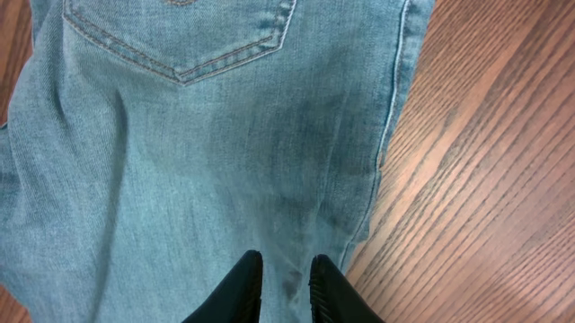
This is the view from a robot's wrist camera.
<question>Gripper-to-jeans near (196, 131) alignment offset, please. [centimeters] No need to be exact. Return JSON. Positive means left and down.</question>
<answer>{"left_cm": 6, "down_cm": -1}</answer>
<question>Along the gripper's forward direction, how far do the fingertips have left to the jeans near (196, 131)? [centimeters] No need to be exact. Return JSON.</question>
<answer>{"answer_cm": 11}</answer>
